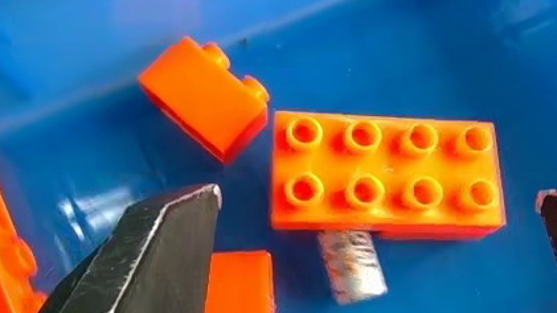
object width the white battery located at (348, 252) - 1.3 centimetres
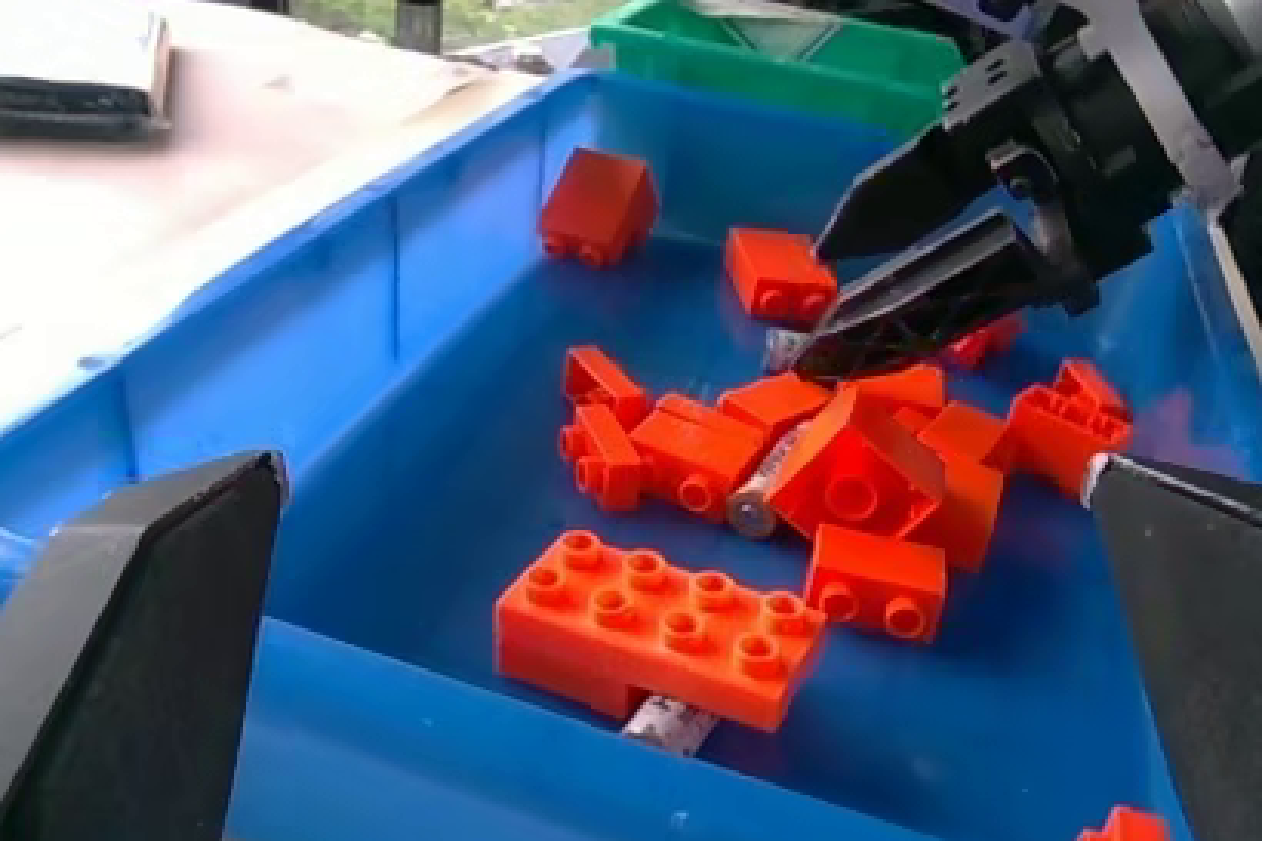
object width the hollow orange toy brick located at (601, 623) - 2.9 centimetres
